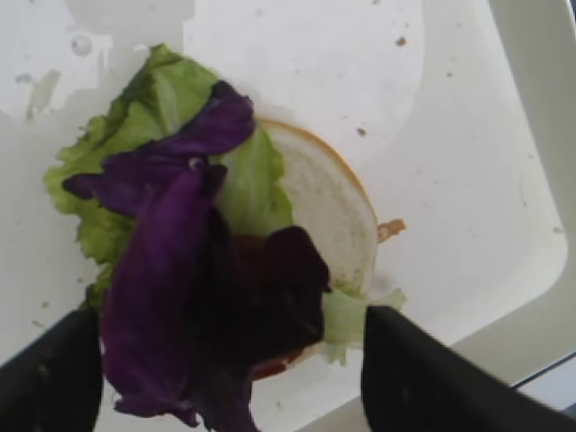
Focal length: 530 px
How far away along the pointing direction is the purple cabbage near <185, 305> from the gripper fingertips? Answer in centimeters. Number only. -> 1.2
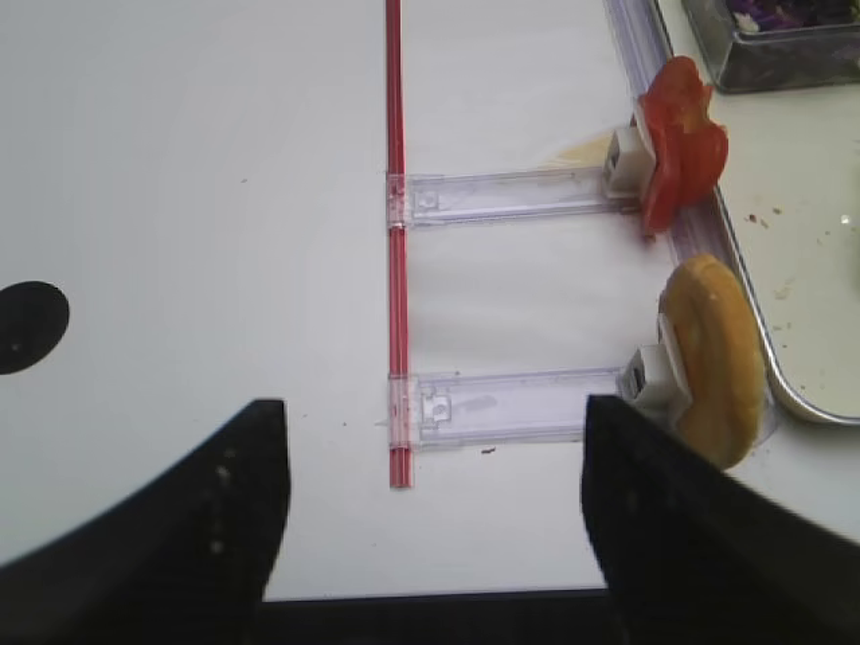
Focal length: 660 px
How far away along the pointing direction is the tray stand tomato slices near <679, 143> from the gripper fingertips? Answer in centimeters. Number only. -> 26.7
